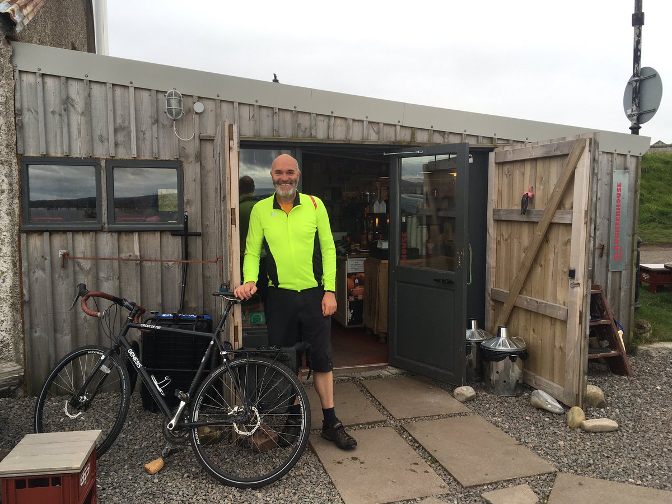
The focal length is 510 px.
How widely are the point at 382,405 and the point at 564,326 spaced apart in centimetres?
174

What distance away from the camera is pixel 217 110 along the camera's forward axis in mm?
4680

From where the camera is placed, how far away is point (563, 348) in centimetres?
446

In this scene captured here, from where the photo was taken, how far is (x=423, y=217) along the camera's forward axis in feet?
16.6

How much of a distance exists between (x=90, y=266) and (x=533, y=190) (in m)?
4.17

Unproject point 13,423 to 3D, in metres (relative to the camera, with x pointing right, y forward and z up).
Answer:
(-2.53, 4.00, -1.34)

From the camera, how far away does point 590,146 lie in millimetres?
4156

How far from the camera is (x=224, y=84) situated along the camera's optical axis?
4.67 meters

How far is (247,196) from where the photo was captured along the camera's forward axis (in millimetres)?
4980

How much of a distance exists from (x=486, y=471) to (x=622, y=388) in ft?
7.86

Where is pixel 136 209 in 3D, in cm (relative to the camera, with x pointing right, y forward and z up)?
(-181, 462, 39)

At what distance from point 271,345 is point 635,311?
6.61m

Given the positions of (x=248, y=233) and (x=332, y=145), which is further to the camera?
(x=332, y=145)

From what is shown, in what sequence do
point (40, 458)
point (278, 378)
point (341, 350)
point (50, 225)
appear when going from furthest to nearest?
point (341, 350), point (50, 225), point (278, 378), point (40, 458)

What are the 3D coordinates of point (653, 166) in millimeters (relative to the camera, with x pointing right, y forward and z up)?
(13532, 21766, 3667)

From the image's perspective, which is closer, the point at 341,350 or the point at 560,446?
the point at 560,446

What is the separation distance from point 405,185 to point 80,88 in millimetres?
3080

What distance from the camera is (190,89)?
15.1 ft

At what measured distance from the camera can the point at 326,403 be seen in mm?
3686

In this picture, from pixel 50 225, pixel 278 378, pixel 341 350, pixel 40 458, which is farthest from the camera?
pixel 341 350

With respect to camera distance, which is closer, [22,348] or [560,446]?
[560,446]

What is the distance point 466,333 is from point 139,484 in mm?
3207

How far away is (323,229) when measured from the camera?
11.8ft
